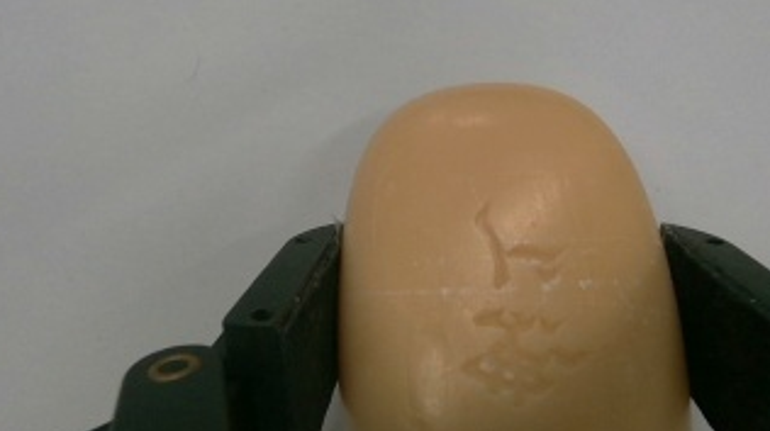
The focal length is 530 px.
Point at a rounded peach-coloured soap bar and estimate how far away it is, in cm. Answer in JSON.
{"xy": [515, 395], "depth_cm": 7.2}
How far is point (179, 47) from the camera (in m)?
0.138
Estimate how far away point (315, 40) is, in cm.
14.0
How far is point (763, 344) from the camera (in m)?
0.069
